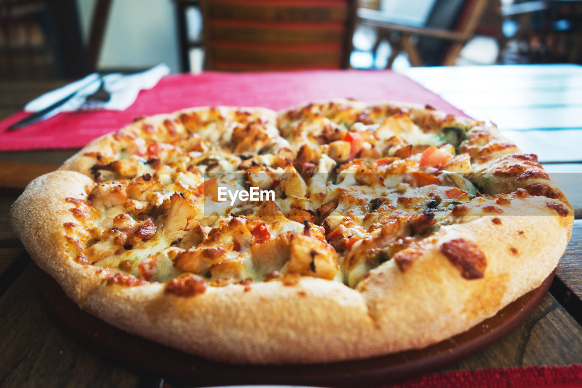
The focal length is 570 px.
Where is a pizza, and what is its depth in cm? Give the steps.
Pixel: (295, 230)
Opposite edges: (18, 234), (573, 222)
Size in the image = sqrt((573 - 18)^2 + (234 - 222)^2) = 555 px
Actual size: about 30.4 cm
Distance from the camera = focal length * actual size / size in the image = 570 * 30.4 / 555 = 31.2 cm
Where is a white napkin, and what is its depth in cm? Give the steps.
Pixel: (110, 84)
Opposite edges: (24, 108), (168, 73)
Size in the image = sqrt((168 - 24)^2 + (108 - 73)^2) = 148 px
Actual size: about 17.0 cm
Distance from the camera = focal length * actual size / size in the image = 570 * 17.0 / 148 = 65.5 cm
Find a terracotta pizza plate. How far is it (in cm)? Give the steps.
Pixel: (275, 374)
Opposite edges: (52, 314), (513, 329)
Size in the image = sqrt((513 - 52)^2 + (329 - 314)^2) = 461 px
Actual size: about 21.1 cm
Distance from the camera = focal length * actual size / size in the image = 570 * 21.1 / 461 = 26.1 cm
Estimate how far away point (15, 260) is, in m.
0.341
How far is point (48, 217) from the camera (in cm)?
32.1
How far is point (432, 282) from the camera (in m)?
0.268
